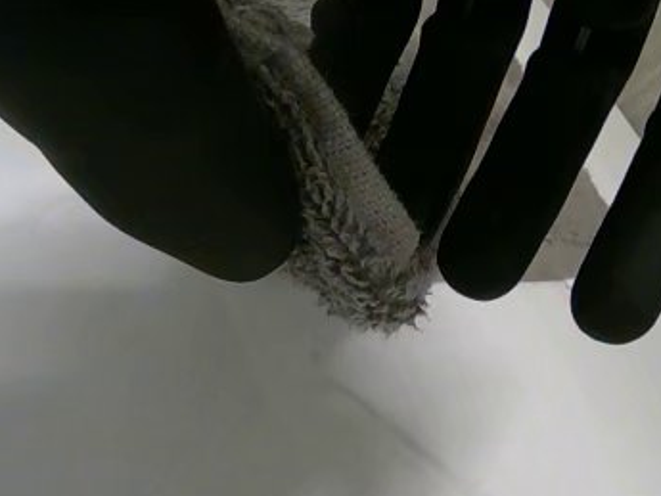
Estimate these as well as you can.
Q: How far away does the spot at pixel (58, 301) sit from the point where this was shot?
A: 160 millimeters
Q: distance from camera to the spot at pixel (347, 353)?
A: 209 millimeters
Q: What is the direct line distance between the spot at pixel (617, 477) and the spot at pixel (58, 301)?
A: 204 millimeters
